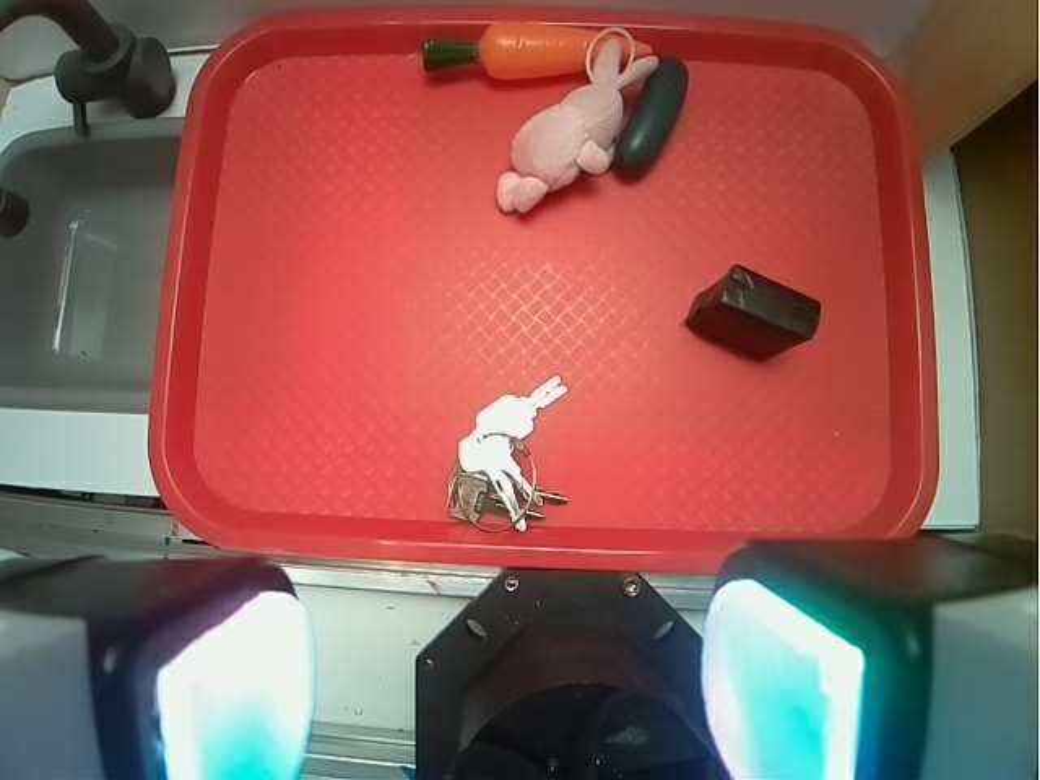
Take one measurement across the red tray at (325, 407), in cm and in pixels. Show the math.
Actual size ≈ 45.6 cm
Edge pixels: (166, 277), (931, 299)
Size in pixels = √((931 - 166)² + (299 - 277)²) = 765 px
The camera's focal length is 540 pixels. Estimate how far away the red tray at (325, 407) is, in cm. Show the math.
Depth = focal length × actual size / size in pixels = 540 × 45.6 / 765 = 32.2 cm
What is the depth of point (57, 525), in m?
0.319
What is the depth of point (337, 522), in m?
0.303
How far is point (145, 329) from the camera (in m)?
0.329
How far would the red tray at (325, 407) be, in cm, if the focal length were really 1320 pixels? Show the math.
Depth = focal length × actual size / size in pixels = 1320 × 45.6 / 765 = 78.7 cm
